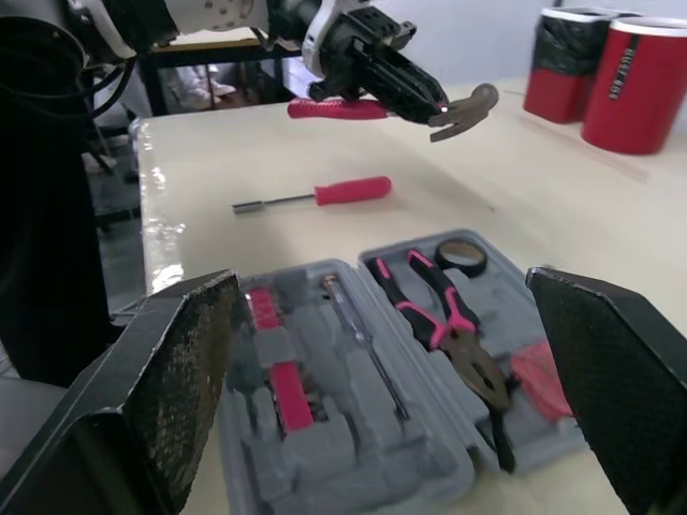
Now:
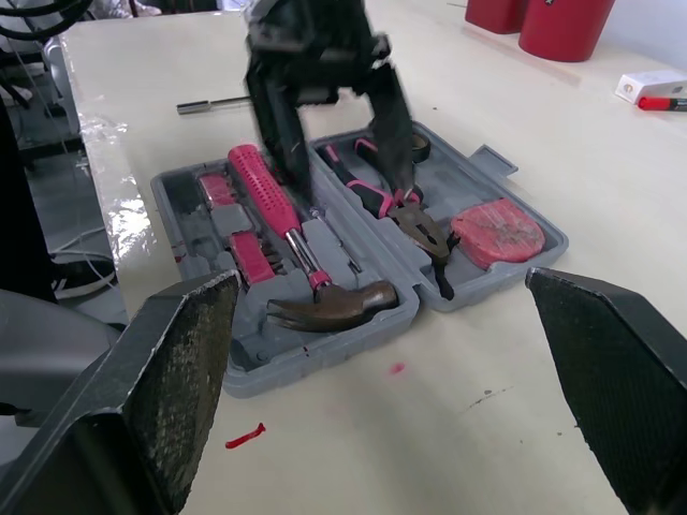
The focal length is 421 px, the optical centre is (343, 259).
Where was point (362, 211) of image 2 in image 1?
[411, 342]
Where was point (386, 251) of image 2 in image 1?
[437, 397]
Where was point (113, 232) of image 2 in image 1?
hidden
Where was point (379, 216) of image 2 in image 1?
[430, 348]
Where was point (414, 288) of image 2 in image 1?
[468, 450]
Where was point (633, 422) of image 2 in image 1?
on the gripper
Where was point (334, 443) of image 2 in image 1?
out of view
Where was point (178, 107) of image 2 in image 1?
[234, 207]
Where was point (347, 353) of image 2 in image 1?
out of view
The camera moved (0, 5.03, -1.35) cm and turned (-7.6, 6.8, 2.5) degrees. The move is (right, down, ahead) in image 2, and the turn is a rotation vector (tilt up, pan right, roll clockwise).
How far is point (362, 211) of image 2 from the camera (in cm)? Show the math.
Match in image 1: (411, 342)
Lens distortion: small
Corrected for the turn = (411, 342) rotated by (7.6, -6.8, -2.5) degrees = (362, 283)
Parallax in y = 283 - 211 = 72 px
Pixels from centre = 283 - 259 = 24 px
Depth = (focal length * move down - pixels from centre * move ahead) / parallax = (421 * 5.03 - 24 * (-1.35)) / 72 = (2117.63 - (-32.4)) / 72 = 2150.03 / 72 = 29.9 cm
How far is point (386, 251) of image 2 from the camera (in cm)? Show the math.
Match in image 1: (437, 397)
Lens distortion: small
Corrected for the turn = (437, 397) rotated by (7.6, -6.8, -2.5) degrees = (388, 332)
Parallax in y = 332 - 251 = 81 px
Pixels from centre = 332 - 259 = 73 px
Depth = (focal length * move down - pixels from centre * move ahead) / parallax = (421 * 5.03 - 73 * (-1.35)) / 81 = (2117.63 - (-98.55)) / 81 = 2216.18 / 81 = 27.4 cm
